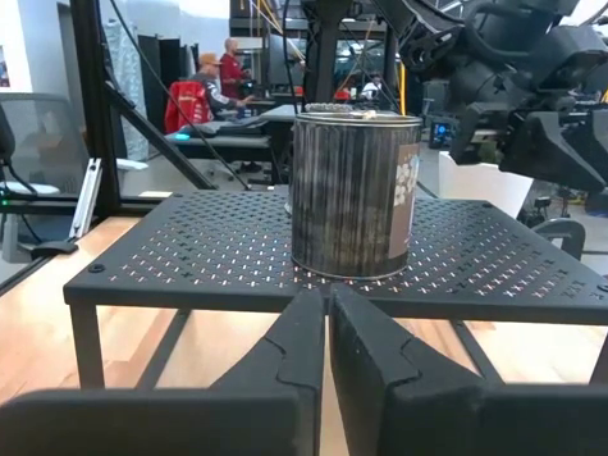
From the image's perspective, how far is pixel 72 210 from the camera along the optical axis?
76.4 cm

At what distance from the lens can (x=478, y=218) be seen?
0.374m

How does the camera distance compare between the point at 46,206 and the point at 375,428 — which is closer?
the point at 375,428

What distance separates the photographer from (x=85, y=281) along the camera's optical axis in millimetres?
231

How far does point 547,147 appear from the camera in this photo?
1.170 feet

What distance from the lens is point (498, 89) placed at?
413mm

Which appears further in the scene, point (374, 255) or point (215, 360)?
point (215, 360)

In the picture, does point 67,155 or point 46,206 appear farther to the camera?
point 67,155

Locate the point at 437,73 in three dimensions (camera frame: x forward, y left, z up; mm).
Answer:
(483, -153, 177)

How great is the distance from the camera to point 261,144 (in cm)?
128.3

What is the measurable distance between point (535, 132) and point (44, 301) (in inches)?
21.20

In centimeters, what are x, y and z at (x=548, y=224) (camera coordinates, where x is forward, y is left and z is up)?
(68.9, -39.8, 0.5)

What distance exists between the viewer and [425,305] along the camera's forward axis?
0.226m

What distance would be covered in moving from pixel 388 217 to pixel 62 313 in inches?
15.39

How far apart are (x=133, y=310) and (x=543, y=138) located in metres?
0.441

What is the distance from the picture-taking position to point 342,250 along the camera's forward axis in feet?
0.796

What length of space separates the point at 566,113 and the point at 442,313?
270 millimetres

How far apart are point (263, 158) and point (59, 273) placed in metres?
0.832

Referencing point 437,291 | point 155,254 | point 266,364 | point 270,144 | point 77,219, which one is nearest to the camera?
point 266,364

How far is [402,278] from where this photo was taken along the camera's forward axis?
25.3cm

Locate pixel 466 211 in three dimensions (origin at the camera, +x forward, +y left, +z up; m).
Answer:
(0.392, -0.151, 0.015)

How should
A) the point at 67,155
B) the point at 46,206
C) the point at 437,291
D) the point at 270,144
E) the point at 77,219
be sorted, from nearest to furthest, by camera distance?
the point at 437,291 → the point at 77,219 → the point at 46,206 → the point at 67,155 → the point at 270,144

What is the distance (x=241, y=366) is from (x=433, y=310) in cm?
18.4
